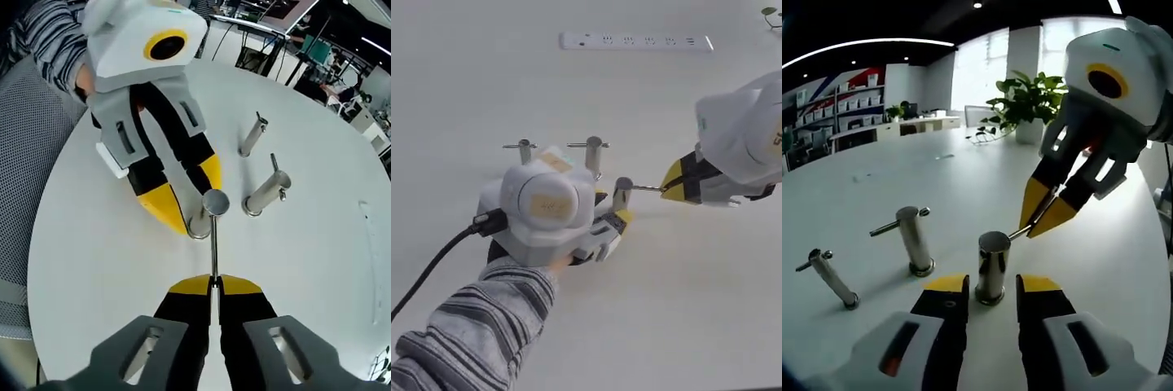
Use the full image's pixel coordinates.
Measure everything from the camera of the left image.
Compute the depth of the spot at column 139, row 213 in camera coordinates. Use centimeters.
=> The spot at column 139, row 213 is at a depth of 16.8 centimeters.
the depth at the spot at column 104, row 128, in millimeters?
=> Seen from the camera, the spot at column 104, row 128 lies at a depth of 97 millimeters.
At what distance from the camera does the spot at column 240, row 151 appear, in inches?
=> The spot at column 240, row 151 is at a depth of 9.1 inches.
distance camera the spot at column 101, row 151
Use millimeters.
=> The z-distance from the camera to the spot at column 101, row 151 is 101 millimeters.
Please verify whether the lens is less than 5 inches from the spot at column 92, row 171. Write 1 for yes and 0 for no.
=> 0
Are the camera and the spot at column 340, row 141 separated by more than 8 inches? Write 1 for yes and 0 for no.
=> 1
